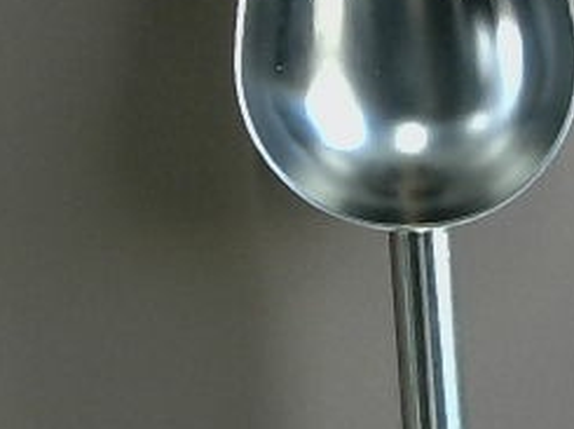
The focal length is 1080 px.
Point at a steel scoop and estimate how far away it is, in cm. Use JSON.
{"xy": [406, 55], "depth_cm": 30.0}
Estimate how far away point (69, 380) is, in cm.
35.1
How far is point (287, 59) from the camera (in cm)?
30.3
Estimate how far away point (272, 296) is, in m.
0.348
